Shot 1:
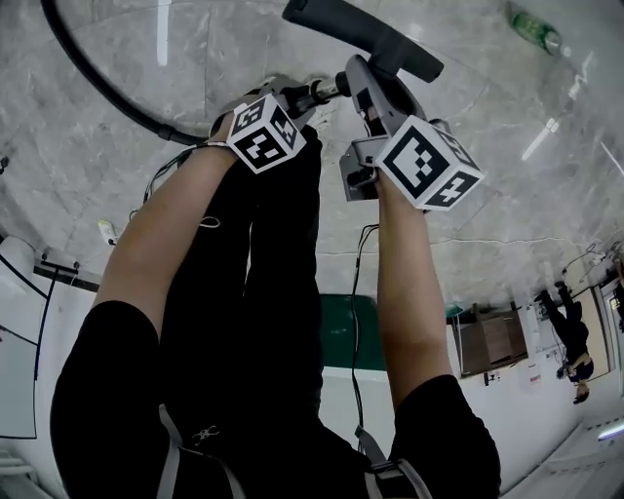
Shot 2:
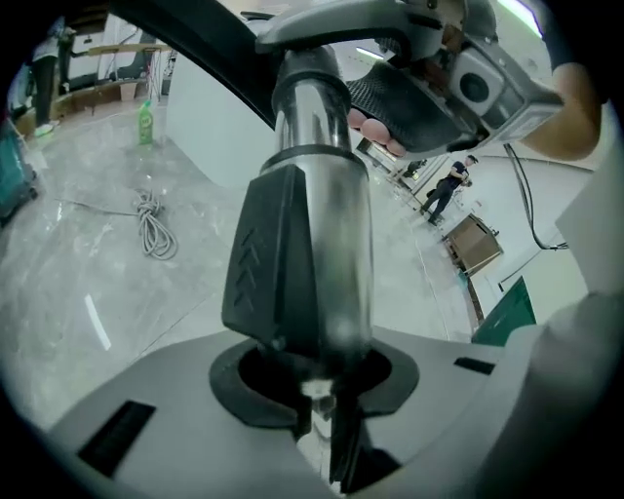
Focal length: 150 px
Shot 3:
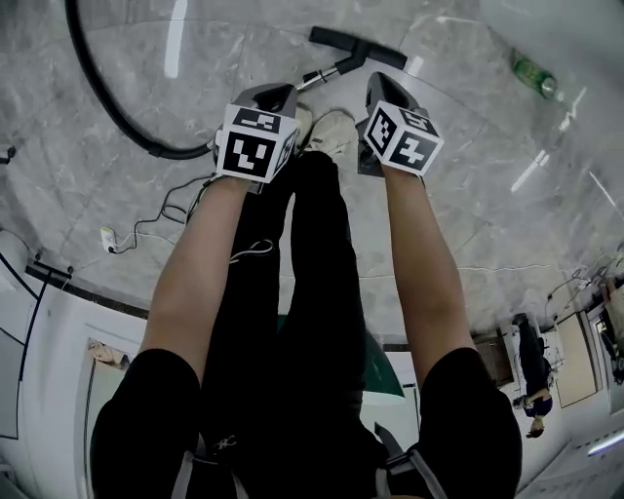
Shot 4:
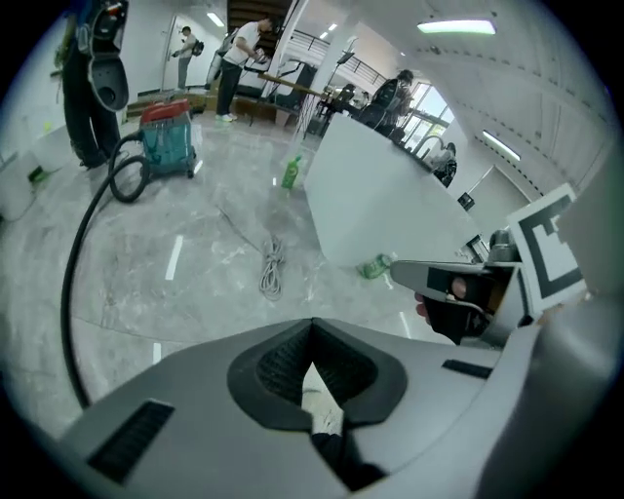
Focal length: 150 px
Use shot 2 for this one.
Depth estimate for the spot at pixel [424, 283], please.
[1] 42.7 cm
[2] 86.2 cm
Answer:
2
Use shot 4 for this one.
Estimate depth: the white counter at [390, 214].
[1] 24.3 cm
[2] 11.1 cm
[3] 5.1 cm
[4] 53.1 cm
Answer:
4
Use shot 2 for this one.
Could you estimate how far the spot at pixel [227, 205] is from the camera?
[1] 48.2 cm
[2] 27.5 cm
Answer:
1
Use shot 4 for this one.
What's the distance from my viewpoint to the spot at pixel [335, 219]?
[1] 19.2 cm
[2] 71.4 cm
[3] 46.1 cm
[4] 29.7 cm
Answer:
2
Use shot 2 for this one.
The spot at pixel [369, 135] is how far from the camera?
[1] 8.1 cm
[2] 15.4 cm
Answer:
1
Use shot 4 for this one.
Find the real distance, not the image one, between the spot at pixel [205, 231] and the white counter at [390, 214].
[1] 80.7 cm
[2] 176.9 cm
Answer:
1
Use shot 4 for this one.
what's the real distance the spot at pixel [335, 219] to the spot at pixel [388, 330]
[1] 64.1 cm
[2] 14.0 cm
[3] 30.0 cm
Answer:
1
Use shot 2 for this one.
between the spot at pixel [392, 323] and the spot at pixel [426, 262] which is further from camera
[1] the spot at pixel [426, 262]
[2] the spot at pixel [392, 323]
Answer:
1
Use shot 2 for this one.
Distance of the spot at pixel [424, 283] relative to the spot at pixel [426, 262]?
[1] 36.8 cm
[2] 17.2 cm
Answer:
1
